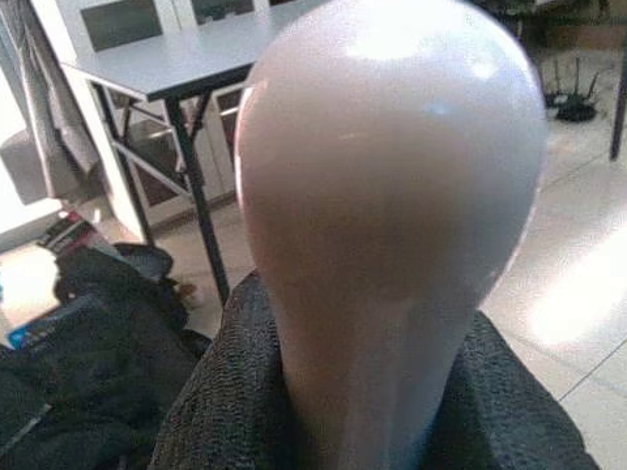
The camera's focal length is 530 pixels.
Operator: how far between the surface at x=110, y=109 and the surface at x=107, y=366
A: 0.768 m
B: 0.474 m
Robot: A
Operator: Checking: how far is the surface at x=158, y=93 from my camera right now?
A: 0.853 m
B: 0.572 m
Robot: A
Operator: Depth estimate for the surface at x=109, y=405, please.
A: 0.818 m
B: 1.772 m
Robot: A
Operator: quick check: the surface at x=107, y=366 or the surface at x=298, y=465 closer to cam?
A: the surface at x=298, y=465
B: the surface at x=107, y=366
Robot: A
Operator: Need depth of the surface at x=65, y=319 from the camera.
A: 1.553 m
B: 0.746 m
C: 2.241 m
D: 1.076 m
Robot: D
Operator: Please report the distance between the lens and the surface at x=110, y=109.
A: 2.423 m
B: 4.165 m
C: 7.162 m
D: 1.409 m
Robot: D
